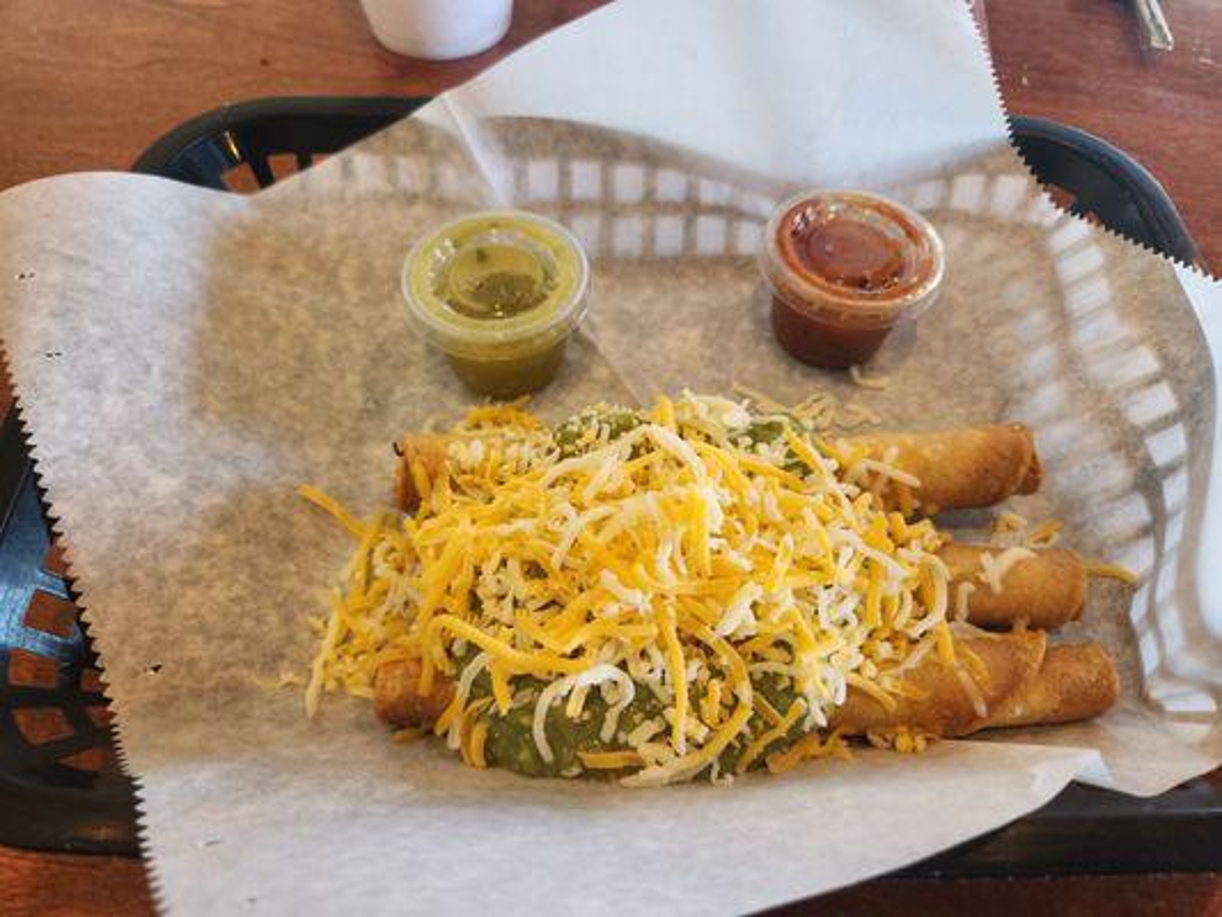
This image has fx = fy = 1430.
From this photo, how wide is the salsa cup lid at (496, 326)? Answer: 57 millimeters
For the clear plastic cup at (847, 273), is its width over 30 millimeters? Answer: Yes
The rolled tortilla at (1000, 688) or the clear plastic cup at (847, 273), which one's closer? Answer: The rolled tortilla
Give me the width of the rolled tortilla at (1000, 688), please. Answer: 23 millimeters
